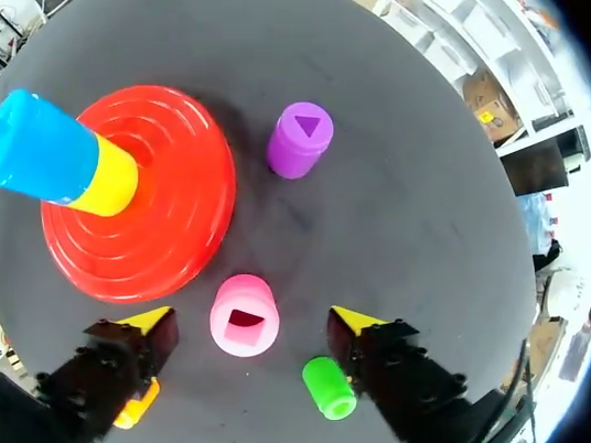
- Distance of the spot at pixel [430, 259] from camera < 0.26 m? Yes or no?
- yes
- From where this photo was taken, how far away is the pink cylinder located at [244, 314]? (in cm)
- 10.9 cm
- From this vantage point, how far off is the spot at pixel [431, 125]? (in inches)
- 8.2 in
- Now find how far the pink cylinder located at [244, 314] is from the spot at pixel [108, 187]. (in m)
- 0.101 m
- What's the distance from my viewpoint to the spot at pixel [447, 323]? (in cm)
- 19.5 cm
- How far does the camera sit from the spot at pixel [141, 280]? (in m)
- 0.121 m
